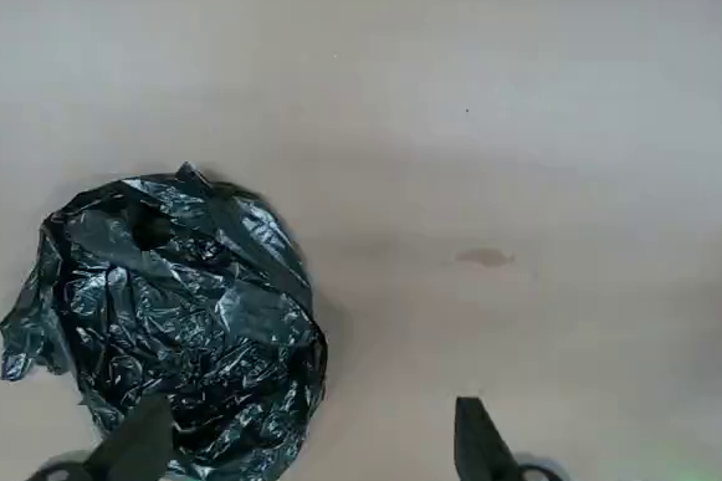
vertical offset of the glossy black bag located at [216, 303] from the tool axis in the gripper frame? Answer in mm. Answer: down: 41 millimeters
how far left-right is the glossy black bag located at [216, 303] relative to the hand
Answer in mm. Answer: left: 115 millimeters
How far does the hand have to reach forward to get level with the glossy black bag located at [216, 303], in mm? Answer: 297 millimeters
